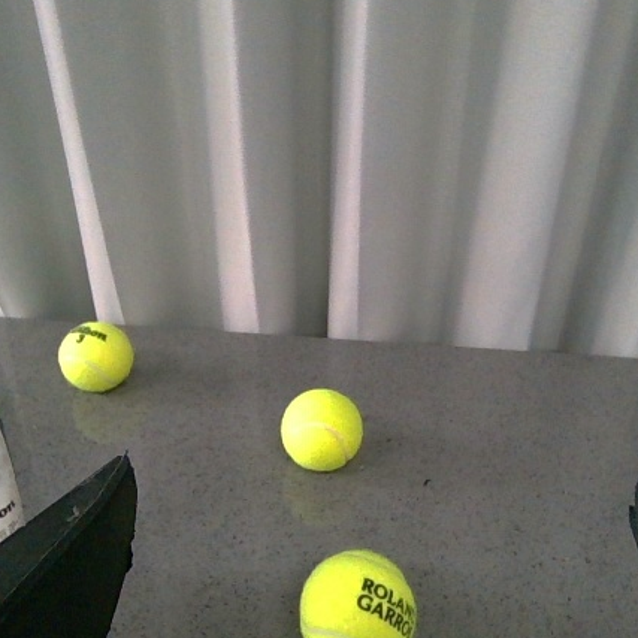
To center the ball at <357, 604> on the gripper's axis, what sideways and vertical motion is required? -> 0.009 m to the right / 0.213 m down
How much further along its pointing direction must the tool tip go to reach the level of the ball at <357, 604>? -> About 0.131 m
